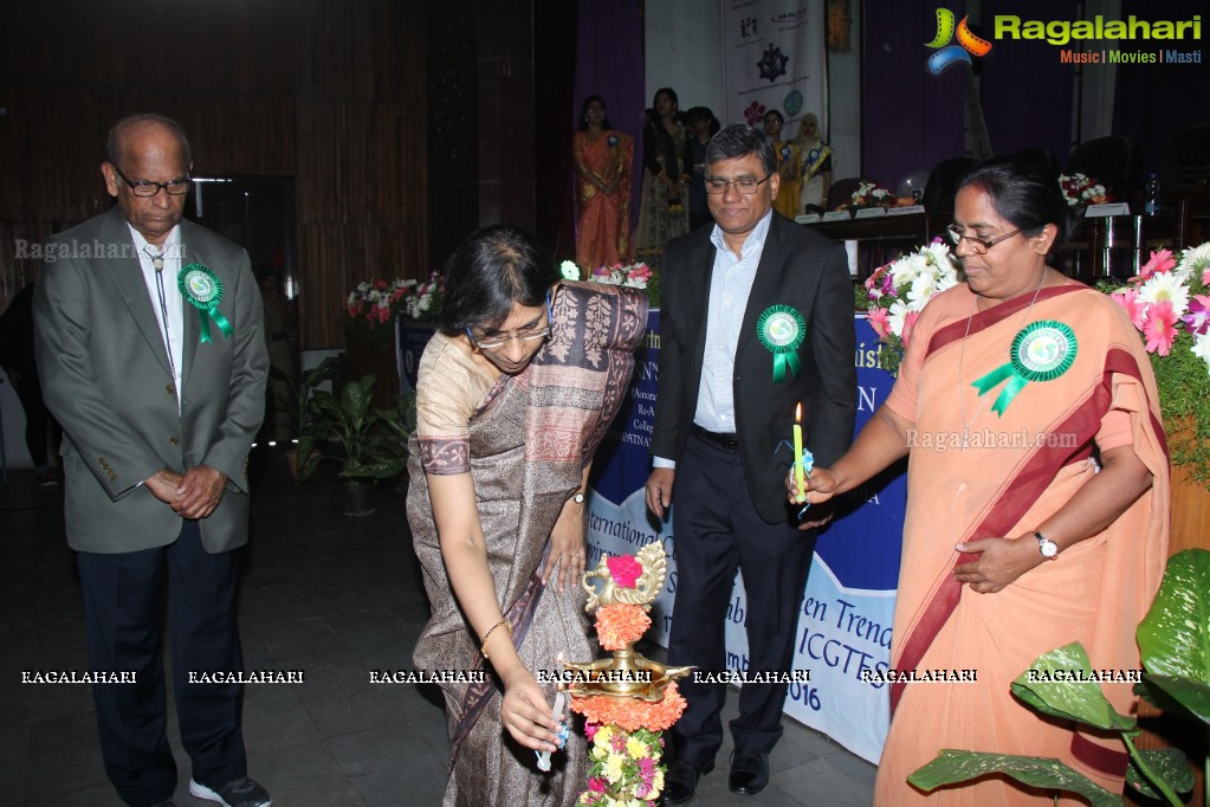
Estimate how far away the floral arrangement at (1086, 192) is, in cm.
589.3
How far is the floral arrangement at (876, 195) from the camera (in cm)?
680.7
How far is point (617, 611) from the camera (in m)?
1.290
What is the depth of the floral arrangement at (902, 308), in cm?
272.7
